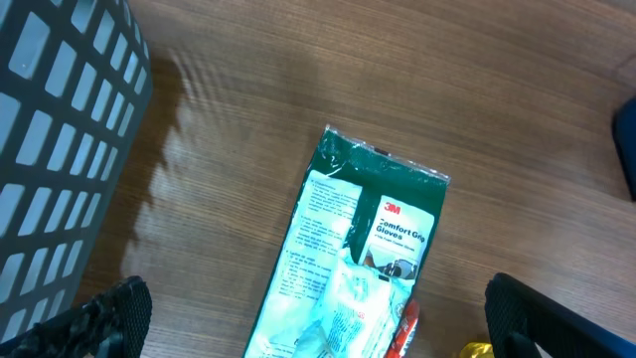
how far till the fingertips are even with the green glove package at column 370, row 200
around 193 mm
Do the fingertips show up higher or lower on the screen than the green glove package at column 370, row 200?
lower
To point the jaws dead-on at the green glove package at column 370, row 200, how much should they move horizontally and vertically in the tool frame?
48 mm right; 79 mm down
